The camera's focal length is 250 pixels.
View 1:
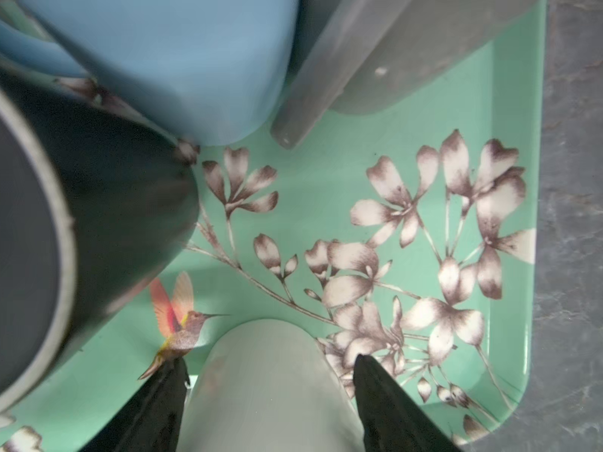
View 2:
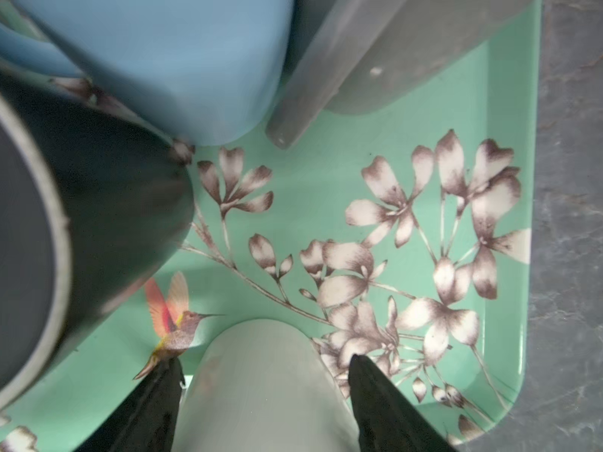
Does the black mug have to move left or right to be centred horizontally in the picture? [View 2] right
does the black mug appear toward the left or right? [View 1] left
